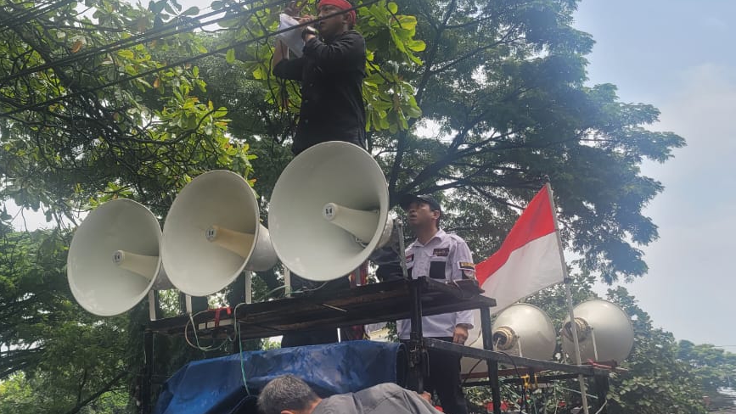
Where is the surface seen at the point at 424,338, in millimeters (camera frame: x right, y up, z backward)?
(273, -633, -3308)

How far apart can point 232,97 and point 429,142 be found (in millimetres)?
4021

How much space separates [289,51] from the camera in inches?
188

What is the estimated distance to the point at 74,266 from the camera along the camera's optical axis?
4.47 metres

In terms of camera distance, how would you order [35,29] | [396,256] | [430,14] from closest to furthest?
[396,256] < [35,29] < [430,14]

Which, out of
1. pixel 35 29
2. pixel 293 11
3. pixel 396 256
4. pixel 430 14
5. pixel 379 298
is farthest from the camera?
pixel 430 14

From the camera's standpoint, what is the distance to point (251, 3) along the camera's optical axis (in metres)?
5.22

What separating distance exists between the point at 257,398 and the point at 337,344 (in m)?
0.57

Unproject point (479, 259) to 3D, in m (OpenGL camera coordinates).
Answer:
(2.39, -1.13, -14.92)

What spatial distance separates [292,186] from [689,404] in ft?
59.7

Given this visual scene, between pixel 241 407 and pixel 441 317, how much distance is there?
5.27 ft

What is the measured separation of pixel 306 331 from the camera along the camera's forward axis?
14.3 feet

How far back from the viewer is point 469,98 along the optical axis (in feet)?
44.8

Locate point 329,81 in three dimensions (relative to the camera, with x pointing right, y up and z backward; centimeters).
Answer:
(-25, 82, -454)

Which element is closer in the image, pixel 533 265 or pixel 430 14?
pixel 533 265

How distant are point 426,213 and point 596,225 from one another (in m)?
9.58

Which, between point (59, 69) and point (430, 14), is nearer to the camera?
point (59, 69)

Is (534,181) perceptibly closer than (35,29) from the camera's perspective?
No

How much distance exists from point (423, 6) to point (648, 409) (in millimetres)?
11958

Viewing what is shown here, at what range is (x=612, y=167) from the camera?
1296cm

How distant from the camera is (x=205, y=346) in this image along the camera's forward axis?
14.5 feet

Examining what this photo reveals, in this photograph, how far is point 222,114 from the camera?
700 cm

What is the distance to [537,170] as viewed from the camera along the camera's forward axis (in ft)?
44.4
